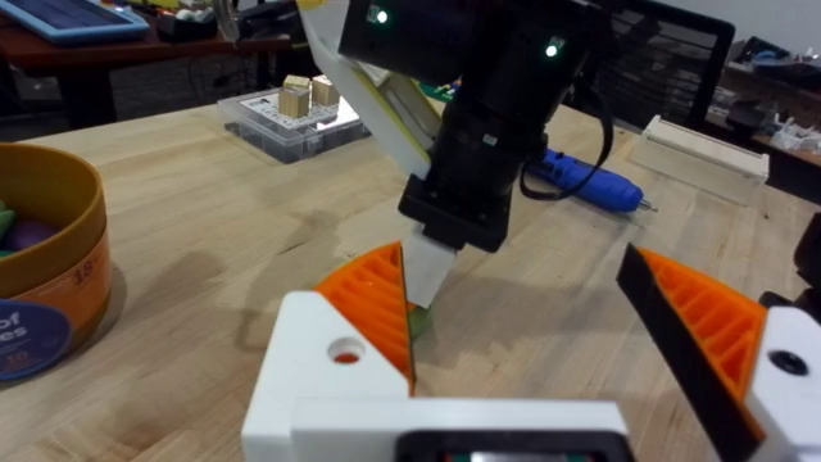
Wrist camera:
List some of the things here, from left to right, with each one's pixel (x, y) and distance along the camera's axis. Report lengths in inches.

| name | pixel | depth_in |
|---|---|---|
| orange plastic tub | [55, 291] | 10.6 |
| blue tablet | [60, 22] | 44.4 |
| clear plastic box | [254, 117] | 22.9 |
| wooden block | [291, 81] | 23.7 |
| wooden block | [293, 102] | 22.9 |
| wooden block | [323, 93] | 24.9 |
| blue screwdriver | [611, 191] | 23.5 |
| black mesh chair | [662, 59] | 63.0 |
| beige rectangular box | [690, 157] | 29.2 |

